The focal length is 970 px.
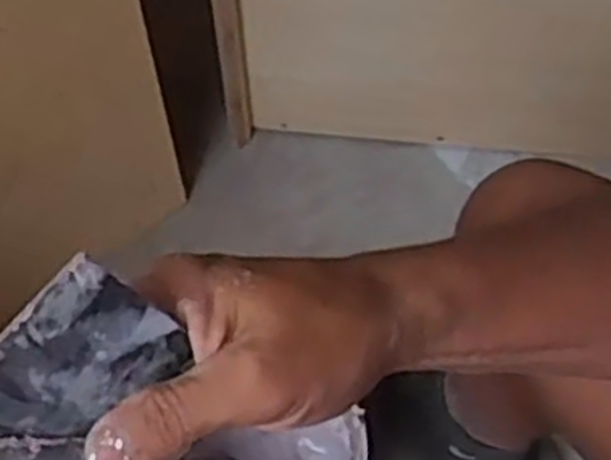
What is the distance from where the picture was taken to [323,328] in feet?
1.11

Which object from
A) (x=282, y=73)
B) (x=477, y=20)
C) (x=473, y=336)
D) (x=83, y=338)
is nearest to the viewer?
(x=83, y=338)

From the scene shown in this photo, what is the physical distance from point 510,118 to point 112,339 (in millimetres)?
805

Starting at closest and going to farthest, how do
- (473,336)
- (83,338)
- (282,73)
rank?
1. (83,338)
2. (473,336)
3. (282,73)

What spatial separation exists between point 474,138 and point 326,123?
166mm

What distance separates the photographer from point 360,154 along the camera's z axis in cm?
110.5

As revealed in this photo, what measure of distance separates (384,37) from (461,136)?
17.5 centimetres

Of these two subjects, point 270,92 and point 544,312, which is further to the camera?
point 270,92

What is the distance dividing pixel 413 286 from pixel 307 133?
766mm

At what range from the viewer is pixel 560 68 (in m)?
0.99

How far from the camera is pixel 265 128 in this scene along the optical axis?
3.659ft

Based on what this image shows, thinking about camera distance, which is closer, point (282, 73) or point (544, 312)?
point (544, 312)

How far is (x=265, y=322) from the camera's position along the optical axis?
0.33m

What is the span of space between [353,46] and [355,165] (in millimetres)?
156

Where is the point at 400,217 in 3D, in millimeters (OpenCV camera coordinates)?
(102, -15, 1062)

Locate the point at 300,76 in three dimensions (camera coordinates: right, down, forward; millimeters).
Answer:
(-5, -165, 1040)

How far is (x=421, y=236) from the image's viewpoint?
3.481ft

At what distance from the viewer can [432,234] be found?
1.06 metres

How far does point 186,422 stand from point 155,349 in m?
0.03

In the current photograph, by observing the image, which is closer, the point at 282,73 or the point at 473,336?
the point at 473,336

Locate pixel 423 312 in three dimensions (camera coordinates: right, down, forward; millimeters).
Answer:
(43, 29, 363)

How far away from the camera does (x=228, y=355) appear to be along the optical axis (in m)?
0.34

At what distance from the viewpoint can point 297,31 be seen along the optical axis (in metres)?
0.98
